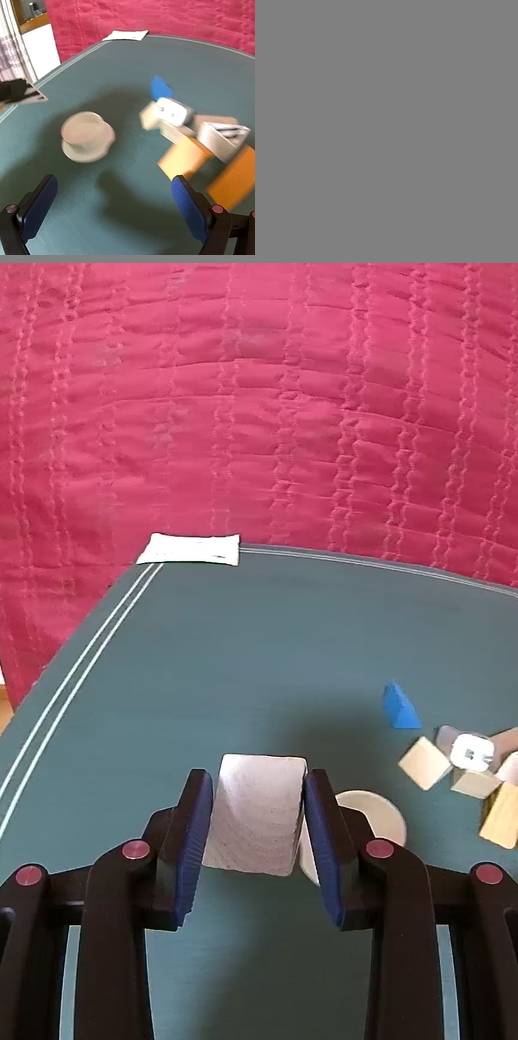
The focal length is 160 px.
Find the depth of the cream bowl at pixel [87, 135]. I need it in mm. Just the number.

160

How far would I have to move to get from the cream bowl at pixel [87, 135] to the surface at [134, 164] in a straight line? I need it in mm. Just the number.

57

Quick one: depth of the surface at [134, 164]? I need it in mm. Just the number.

158

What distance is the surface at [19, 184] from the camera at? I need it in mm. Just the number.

145

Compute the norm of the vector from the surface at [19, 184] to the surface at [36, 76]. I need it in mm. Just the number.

1960

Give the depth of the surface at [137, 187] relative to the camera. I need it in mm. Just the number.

139

